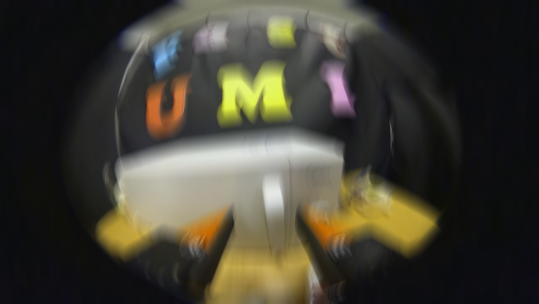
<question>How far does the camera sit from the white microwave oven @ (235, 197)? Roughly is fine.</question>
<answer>15 centimeters.</answer>
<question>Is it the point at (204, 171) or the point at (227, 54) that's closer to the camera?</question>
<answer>The point at (204, 171).</answer>
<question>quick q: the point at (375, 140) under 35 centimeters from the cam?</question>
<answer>No.</answer>
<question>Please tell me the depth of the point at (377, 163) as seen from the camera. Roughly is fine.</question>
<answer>62 centimeters.</answer>
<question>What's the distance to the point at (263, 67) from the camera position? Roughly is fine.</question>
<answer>56 centimeters.</answer>
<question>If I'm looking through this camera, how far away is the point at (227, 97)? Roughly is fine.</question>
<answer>57 centimeters.</answer>
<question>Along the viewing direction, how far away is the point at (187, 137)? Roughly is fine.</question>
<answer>57 centimeters.</answer>
